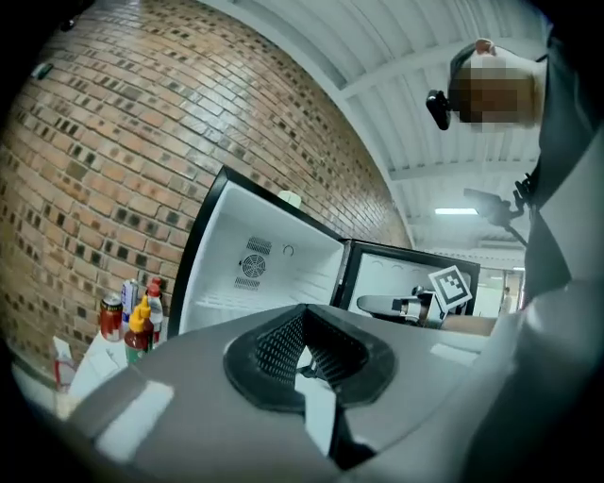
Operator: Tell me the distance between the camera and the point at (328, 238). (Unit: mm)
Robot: about 405 millimeters
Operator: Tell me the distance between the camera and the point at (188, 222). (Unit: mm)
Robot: about 439 millimeters
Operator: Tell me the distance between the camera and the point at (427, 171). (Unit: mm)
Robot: about 1621 millimeters
